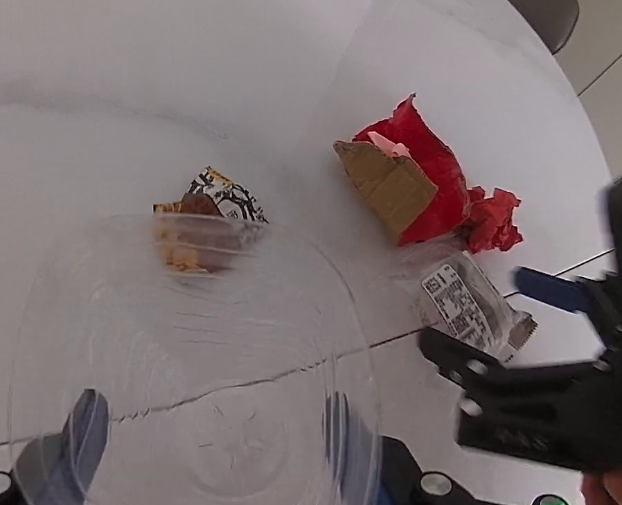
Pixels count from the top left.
- How far is the printed label at pixel (465,299) from where the picture was taken? (Unit: centimetres) Answer in a sentence.
- In camera coordinates, the printed label at pixel (465,299) has a depth of 24.5cm.
- Which one is more distant from the lens: pixel (422,246) or the torn red cardboard box at pixel (407,173)? Answer in a sentence.
- Comparing pixel (422,246) with the torn red cardboard box at pixel (407,173), the object at greater depth is pixel (422,246).
- From this vantage point, how far off is the white table at pixel (82,92)? (Unit: centimetres) Answer in a sentence.
- From the viewpoint of this photo, the white table at pixel (82,92) is 25.1cm away.
